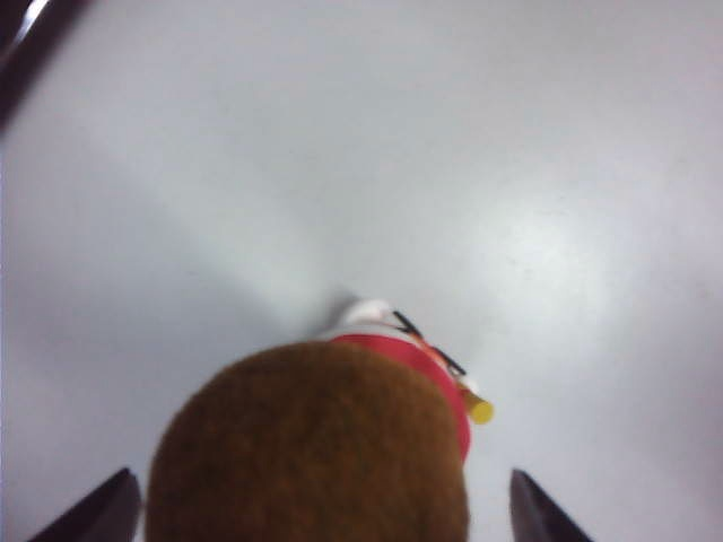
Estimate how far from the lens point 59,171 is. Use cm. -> 16.6 cm.
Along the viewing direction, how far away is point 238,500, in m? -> 0.074 m.
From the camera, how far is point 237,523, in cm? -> 7.3 cm.
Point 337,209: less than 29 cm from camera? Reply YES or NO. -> YES.
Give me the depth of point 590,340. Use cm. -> 16.8 cm.
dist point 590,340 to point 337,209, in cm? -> 9.3 cm.
